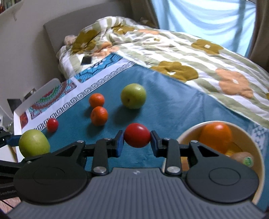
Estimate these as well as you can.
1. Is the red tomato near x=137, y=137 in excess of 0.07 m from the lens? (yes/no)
Yes.
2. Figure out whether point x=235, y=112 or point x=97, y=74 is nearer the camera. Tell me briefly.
Between point x=97, y=74 and point x=235, y=112, the lens is nearest to point x=235, y=112.
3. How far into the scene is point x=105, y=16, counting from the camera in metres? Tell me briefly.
The distance from the camera to point x=105, y=16 is 1.241 m.
